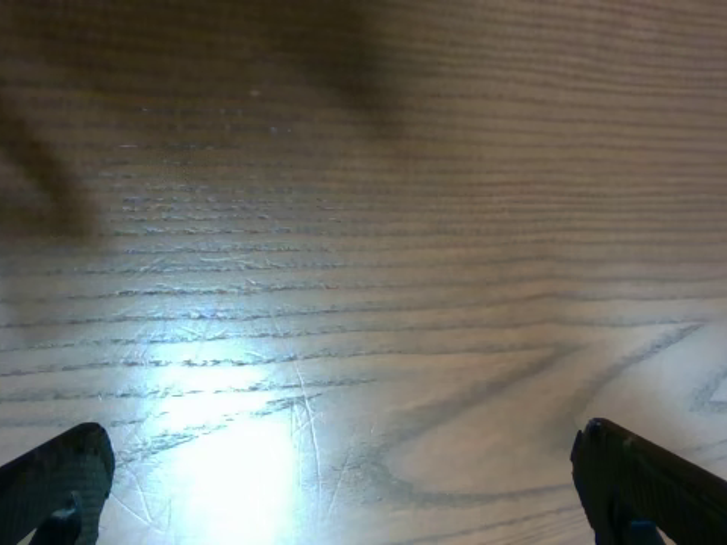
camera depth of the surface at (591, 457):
9.2 cm.
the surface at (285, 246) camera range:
15.0 cm.
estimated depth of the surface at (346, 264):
16.0 cm.
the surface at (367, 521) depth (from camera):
19.7 cm.
